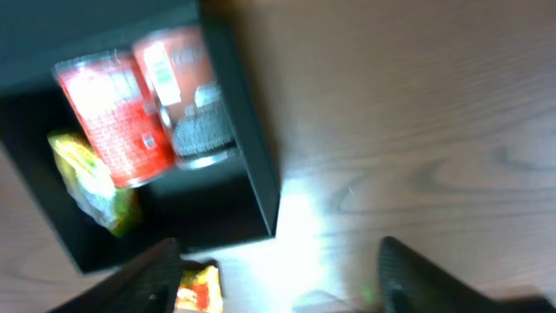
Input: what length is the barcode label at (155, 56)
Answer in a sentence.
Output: I'd guess 4.3 cm.
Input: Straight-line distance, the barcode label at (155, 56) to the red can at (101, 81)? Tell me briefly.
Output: Approximately 5.1 cm.
